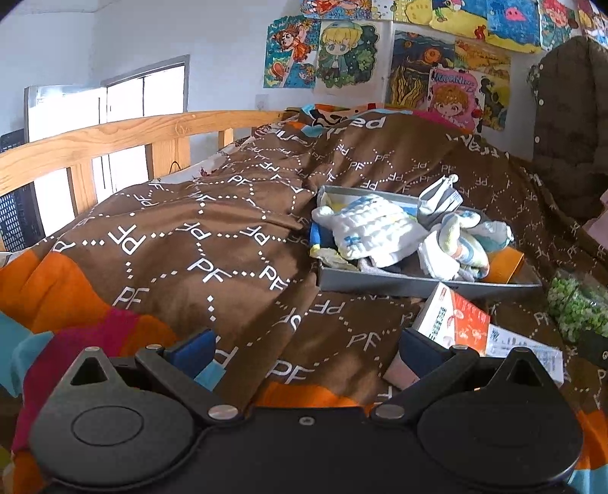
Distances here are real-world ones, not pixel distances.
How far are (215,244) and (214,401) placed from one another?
0.243 metres

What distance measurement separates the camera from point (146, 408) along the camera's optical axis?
0.055 metres

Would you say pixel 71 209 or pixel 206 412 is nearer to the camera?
pixel 206 412

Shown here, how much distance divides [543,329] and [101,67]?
266.1 cm

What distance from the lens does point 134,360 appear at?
8.4cm

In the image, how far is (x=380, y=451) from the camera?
0.047 metres

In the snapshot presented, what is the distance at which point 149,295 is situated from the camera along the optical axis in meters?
0.202

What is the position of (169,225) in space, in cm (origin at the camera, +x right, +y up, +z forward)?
(-14.5, 3.9, 27.3)

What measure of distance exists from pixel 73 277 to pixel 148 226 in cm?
9.8

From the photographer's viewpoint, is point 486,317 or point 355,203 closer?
point 486,317

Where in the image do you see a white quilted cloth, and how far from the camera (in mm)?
(376, 228), 345 mm

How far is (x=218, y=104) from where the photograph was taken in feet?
4.104

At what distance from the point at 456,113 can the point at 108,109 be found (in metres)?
2.235

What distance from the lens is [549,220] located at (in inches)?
20.46

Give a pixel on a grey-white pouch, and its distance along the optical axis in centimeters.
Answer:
(440, 197), 40.9 centimeters

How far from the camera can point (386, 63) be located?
93.6 cm

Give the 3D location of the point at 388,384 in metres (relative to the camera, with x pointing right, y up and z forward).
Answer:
(0.072, -0.108, 0.228)

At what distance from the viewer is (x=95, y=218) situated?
9.09 inches

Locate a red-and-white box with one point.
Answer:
[456,321]

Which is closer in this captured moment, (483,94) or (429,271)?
(429,271)

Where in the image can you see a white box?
[548, 359]

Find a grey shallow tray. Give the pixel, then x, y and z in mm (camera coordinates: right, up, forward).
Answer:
[418, 283], at (133, -25, 325)
